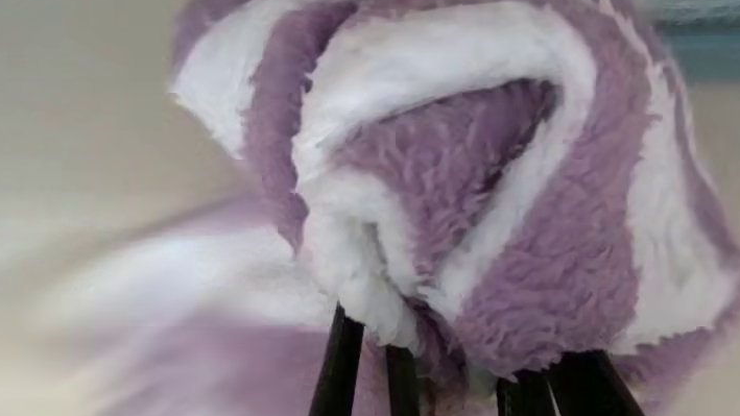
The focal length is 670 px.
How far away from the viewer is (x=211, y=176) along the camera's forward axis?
7.81 inches

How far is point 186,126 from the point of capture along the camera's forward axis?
0.663 ft

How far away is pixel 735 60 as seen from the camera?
22.1 centimetres

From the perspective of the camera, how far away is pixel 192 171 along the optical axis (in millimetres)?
199

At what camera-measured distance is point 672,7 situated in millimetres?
211
